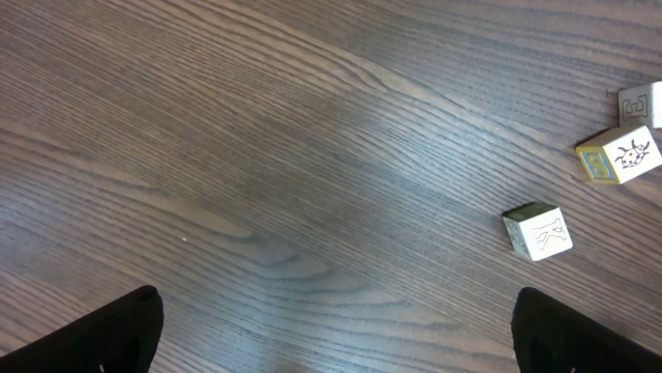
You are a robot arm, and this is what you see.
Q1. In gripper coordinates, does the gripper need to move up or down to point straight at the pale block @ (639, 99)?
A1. Up.

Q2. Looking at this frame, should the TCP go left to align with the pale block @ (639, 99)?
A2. Nope.

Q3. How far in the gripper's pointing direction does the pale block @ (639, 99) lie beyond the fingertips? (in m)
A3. 0.164 m.

